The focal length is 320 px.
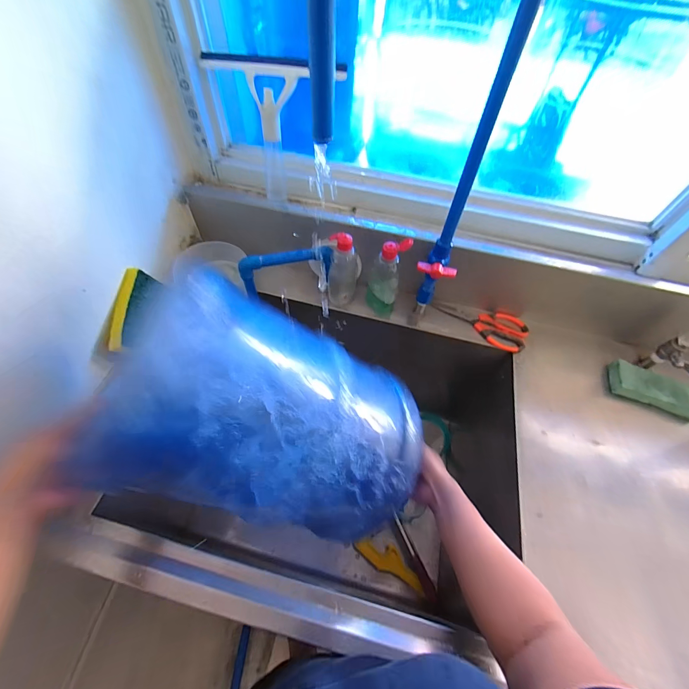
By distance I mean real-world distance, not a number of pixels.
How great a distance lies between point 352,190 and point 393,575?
2.842ft

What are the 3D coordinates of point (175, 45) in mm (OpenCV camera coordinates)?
(-270, -478, 514)

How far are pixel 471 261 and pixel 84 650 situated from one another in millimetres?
1060

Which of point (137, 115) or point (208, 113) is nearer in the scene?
point (137, 115)

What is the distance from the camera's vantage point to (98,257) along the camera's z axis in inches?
19.78

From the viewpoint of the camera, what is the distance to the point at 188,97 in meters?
0.57

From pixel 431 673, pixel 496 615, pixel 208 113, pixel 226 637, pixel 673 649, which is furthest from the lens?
pixel 226 637

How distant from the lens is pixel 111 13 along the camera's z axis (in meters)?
0.45

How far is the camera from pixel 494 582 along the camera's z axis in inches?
14.30

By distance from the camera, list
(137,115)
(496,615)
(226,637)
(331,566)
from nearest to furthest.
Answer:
(496,615) → (137,115) → (331,566) → (226,637)

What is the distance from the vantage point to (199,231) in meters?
0.73

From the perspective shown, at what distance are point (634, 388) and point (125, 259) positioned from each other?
93.8 cm

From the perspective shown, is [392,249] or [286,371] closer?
[286,371]

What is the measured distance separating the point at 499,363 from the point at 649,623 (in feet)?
1.38

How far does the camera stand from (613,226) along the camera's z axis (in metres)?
0.62

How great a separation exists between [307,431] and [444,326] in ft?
1.42

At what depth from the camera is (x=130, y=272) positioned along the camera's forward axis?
55.8 cm

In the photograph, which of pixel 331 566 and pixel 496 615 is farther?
pixel 331 566

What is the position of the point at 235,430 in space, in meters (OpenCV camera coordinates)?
(-0.103, 0.081, 0.304)

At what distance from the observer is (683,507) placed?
0.51m

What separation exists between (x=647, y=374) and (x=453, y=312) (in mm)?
373

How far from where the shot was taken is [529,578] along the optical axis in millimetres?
363

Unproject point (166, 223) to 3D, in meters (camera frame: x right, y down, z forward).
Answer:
(-0.353, -0.241, 0.638)
